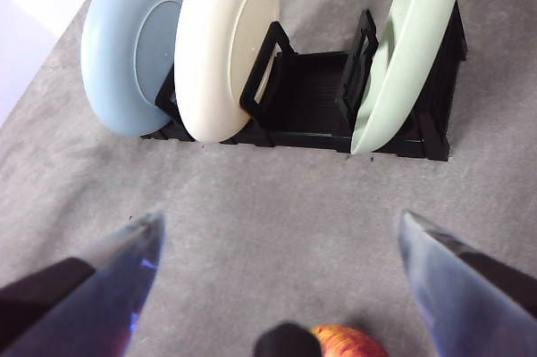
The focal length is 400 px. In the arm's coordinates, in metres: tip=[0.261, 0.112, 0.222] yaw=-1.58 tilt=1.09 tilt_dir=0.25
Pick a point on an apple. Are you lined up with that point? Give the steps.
Apple: at (350, 342)
Going straight down, the gripper lands at: (408, 347)
Offset right in the image: about -0.025 m
Offset up in the image: about -0.005 m
Image right, in the arm's axes = (cos(yaw), sin(yaw)) = (cos(-1.58), sin(-1.58)) = (-0.009, -1.000)
Image up, in the arm's axes = (-sin(yaw), cos(yaw)) = (1.000, -0.009)
Move = offset right * image right + offset up * image up = -0.025 * (-0.009, -1.000) + (-0.005) * (1.000, -0.009) = (-0.005, 0.025) m
Goal = tip + move = (0.261, 0.112) + (-0.005, 0.025) = (0.256, 0.137) m
Distance to move = sqrt((-0.005)^2 + 0.025^2) = 0.025 m
Lined up (within 0.02 m)? 0.025 >= 0.02, so no
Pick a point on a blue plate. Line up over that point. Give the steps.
Blue plate: at (123, 45)
Going straight down, the gripper lands at: (408, 347)
Offset right in the image: about -0.197 m
Offset up in the image: about 0.253 m
Image right, in the arm's axes = (cos(yaw), sin(yaw)) = (cos(-1.58), sin(-1.58)) = (-0.009, -1.000)
Image up, in the arm's axes = (-sin(yaw), cos(yaw)) = (1.000, -0.009)
Move = offset right * image right + offset up * image up = -0.197 * (-0.009, -1.000) + 0.253 * (1.000, -0.009) = (0.255, 0.195) m
Goal = tip + move = (0.261, 0.112) + (0.255, 0.195) = (0.516, 0.307) m
Distance to move = sqrt(0.255^2 + 0.195^2) = 0.321 m
Lined up before moving (within 0.02 m)? 0.321 >= 0.02, so no
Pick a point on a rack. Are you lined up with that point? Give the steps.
Rack: at (311, 99)
Going straight down, the gripper lands at: (408, 347)
Offset right in the image: about -0.055 m
Offset up in the image: about 0.247 m
Image right, in the arm's axes = (cos(yaw), sin(yaw)) = (cos(-1.58), sin(-1.58)) = (-0.009, -1.000)
Image up, in the arm's axes = (-sin(yaw), cos(yaw)) = (1.000, -0.009)
Move = offset right * image right + offset up * image up = -0.055 * (-0.009, -1.000) + 0.247 * (1.000, -0.009) = (0.247, 0.053) m
Goal = tip + move = (0.261, 0.112) + (0.247, 0.053) = (0.508, 0.165) m
Distance to move = sqrt(0.247^2 + 0.053^2) = 0.253 m
Lined up (within 0.02 m)? 0.253 >= 0.02, so no
